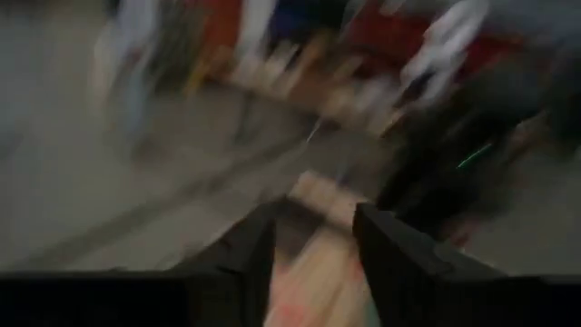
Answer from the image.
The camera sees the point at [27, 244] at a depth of 143 cm.
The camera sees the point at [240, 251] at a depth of 7 cm.
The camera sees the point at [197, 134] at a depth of 278 cm.
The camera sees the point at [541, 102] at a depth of 28 cm.
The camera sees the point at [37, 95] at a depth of 267 cm.
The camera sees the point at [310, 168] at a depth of 269 cm.
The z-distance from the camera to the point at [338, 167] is 281 cm.
